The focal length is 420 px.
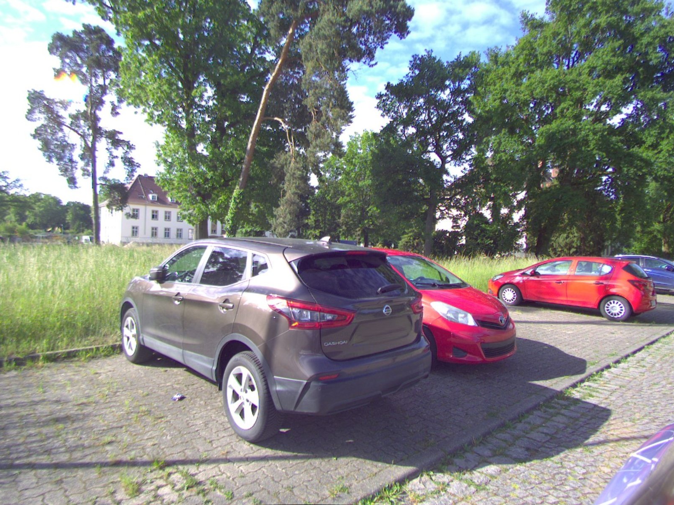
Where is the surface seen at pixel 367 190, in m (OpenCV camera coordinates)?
(4.26, -8.61, 60.77)

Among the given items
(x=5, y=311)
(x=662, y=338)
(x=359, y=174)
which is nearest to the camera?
(x=5, y=311)

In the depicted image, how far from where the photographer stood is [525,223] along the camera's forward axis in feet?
131

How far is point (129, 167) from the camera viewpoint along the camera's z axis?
40684mm

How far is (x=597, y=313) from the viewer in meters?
11.3

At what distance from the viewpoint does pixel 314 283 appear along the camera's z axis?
3146 mm

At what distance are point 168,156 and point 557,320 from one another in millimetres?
28465

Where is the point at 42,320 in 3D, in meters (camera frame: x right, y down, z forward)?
(-4.16, 0.93, 5.65)

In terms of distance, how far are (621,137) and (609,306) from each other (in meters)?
32.8

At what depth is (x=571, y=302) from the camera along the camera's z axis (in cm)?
1132

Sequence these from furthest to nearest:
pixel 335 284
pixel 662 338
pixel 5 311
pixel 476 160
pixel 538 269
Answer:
pixel 476 160 > pixel 538 269 > pixel 662 338 > pixel 5 311 > pixel 335 284

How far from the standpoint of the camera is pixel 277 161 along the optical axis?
2697 centimetres

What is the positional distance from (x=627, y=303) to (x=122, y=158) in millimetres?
42325

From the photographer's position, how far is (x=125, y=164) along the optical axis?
133 feet

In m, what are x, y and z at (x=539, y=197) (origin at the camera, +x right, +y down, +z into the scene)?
(18.86, -5.00, 40.37)

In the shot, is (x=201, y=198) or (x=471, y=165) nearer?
(x=201, y=198)

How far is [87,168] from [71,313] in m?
42.3

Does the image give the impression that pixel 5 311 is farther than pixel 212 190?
No

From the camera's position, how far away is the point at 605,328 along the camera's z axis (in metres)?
9.08

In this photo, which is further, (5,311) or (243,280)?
(5,311)

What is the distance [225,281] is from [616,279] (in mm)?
10198

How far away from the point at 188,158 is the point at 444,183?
2216cm

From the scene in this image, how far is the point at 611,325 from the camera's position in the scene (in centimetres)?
953
